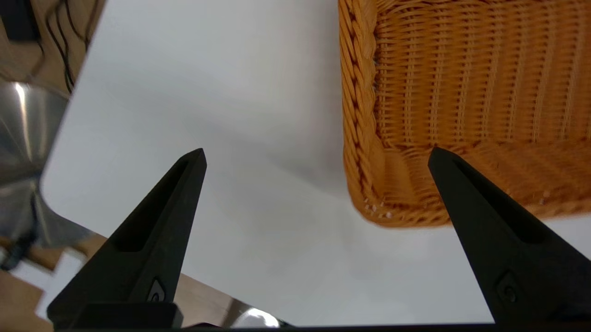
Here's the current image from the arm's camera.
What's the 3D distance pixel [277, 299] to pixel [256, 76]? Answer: 23.1 cm
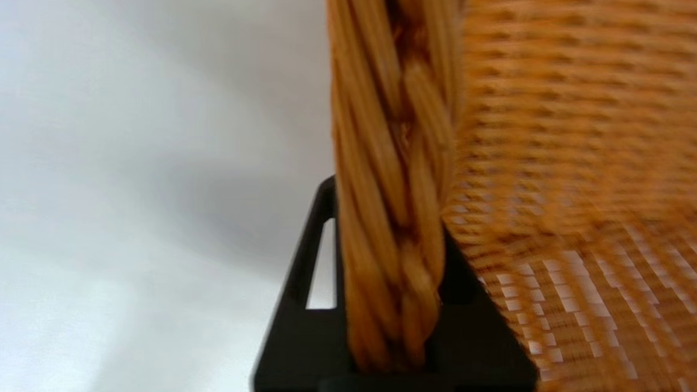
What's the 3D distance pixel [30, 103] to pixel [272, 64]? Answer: 8.7 cm
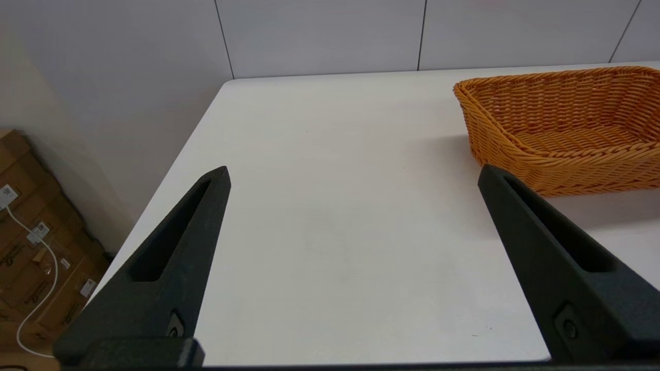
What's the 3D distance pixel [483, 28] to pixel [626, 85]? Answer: 27.7 cm
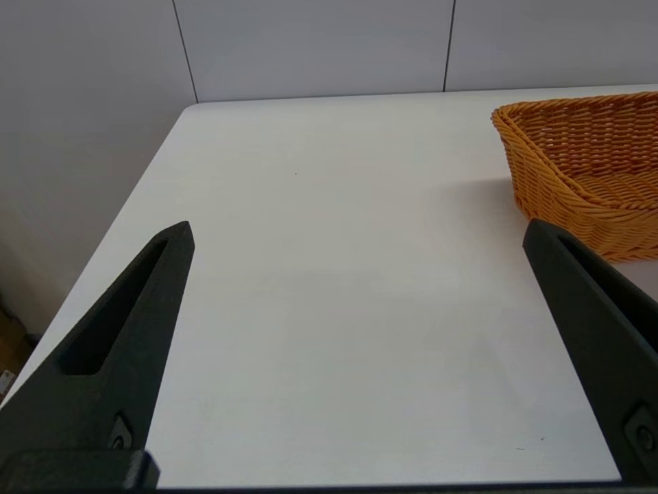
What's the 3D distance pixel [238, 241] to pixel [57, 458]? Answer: 38.9 cm
